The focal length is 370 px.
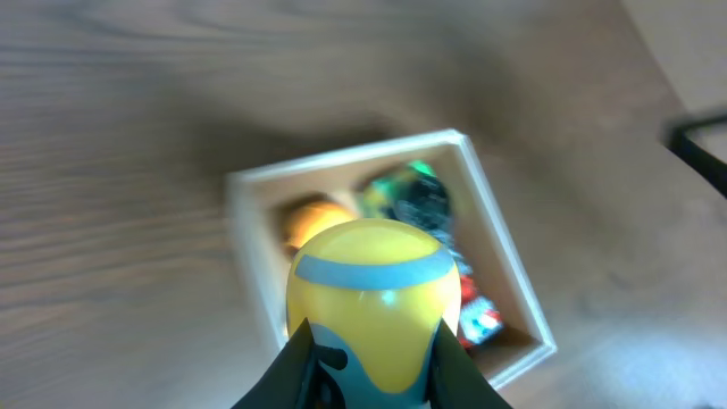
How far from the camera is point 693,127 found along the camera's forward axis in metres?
0.210

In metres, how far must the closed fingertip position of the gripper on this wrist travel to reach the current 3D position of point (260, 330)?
0.233

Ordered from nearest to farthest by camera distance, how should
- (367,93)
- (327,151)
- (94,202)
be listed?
(94,202) → (327,151) → (367,93)

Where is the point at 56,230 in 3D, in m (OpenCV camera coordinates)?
(-0.229, 0.018, 0.270)

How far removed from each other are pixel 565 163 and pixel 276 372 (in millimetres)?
536

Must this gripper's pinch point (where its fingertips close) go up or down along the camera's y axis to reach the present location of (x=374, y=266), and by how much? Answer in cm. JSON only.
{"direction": "up", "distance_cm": 2.0}

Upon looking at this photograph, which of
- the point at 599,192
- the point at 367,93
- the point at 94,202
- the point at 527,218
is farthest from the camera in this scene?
the point at 599,192

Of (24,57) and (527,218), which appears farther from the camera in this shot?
(527,218)

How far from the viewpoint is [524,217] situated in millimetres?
448

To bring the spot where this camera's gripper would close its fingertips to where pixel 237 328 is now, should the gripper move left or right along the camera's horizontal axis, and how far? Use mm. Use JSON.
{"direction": "left", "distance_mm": 102}

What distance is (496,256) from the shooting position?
0.978 feet

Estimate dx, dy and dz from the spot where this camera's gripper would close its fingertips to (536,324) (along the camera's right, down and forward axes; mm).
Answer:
(131, 57, 184)

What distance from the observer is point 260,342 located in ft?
0.980

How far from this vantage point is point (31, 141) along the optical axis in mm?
281

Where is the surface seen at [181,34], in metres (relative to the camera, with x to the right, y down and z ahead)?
(-0.179, -0.165, 0.354)

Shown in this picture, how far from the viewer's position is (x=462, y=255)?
1.097 ft

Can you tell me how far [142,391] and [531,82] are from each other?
0.575m

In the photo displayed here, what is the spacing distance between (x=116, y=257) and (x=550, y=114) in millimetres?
547

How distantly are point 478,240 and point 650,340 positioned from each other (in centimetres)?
34.1

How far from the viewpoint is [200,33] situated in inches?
14.24

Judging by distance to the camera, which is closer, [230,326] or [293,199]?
[230,326]

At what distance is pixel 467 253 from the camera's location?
330mm

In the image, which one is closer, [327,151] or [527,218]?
[327,151]

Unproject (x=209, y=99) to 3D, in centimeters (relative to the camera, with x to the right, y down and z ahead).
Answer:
(-14.7, -9.9, 34.5)

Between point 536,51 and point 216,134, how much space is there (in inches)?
19.29

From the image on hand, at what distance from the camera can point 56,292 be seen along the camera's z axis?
259 millimetres

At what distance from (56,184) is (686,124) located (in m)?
0.431
